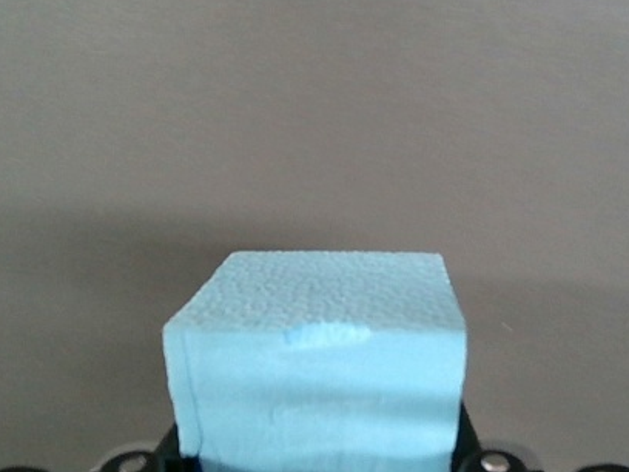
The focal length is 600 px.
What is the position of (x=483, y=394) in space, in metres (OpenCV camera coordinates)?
(0.084, 0.079, 0.295)

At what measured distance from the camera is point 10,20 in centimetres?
28.0

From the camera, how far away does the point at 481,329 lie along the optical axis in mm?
289

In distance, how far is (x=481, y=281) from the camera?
0.932ft

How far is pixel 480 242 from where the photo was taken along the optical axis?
280 millimetres

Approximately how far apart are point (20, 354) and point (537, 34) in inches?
11.64

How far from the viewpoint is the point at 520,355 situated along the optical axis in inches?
11.40

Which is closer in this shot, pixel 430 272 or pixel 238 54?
pixel 430 272

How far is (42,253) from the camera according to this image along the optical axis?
0.302 metres

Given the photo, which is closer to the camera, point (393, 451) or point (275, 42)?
point (393, 451)

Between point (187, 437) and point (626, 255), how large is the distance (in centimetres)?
23.1

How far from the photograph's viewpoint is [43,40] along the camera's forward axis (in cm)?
28.1

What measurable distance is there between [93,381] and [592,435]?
0.254 meters

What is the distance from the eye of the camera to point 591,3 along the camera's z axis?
254 millimetres

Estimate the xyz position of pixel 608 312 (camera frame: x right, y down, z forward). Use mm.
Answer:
(142, 37, 281)

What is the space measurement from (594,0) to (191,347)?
23.7 centimetres

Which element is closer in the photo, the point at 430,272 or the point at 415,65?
the point at 430,272
